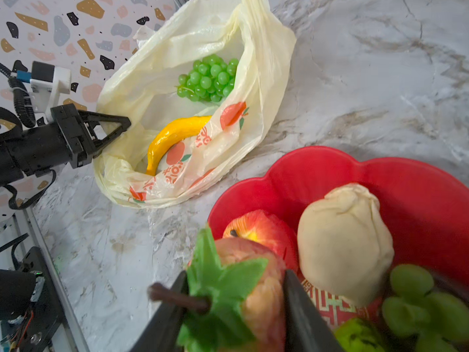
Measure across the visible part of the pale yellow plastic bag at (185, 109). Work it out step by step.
Real size ≈ 33.1 cm
Edge pixels: (108, 198), (271, 11)
Apparent size = √((271 − 108)² + (198 − 11)²) = 248 px
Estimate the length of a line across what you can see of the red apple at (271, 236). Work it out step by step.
Real size ≈ 5.6 cm
Edge pixels: (234, 219), (296, 248)
Apparent size = √((296 − 234)² + (248 − 219)²) = 68 px
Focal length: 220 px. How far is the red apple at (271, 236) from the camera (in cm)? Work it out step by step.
Distance from the camera = focal length × real size ÷ apparent size = 220 × 5.6 ÷ 68 = 18.1 cm
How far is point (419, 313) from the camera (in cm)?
11.9
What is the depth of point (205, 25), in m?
0.327
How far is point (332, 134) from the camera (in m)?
0.270
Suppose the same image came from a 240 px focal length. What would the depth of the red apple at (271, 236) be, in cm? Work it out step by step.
Distance from the camera = focal length × real size ÷ apparent size = 240 × 5.6 ÷ 68 = 19.8 cm
